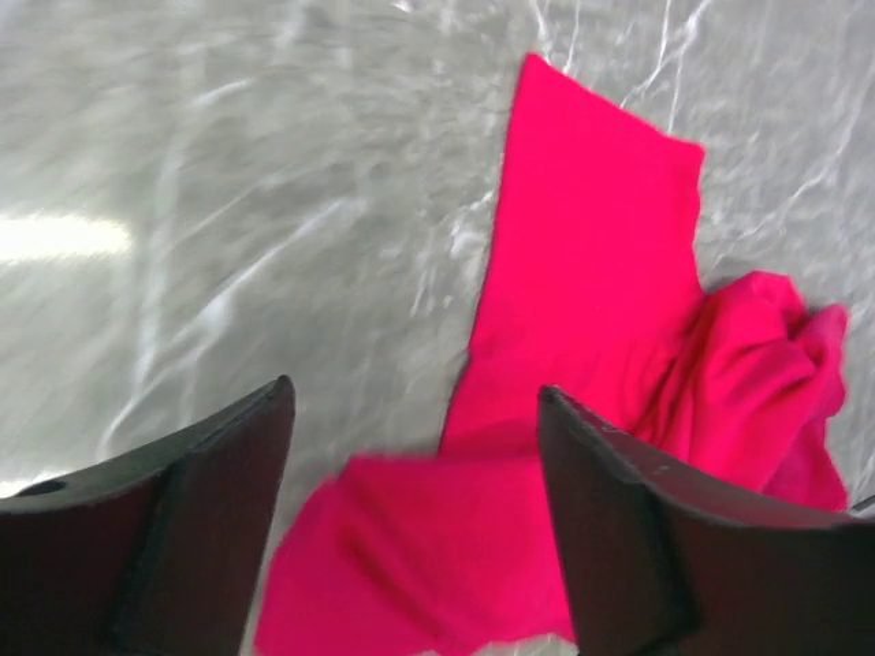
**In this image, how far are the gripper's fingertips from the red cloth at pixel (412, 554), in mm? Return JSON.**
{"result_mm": 158}

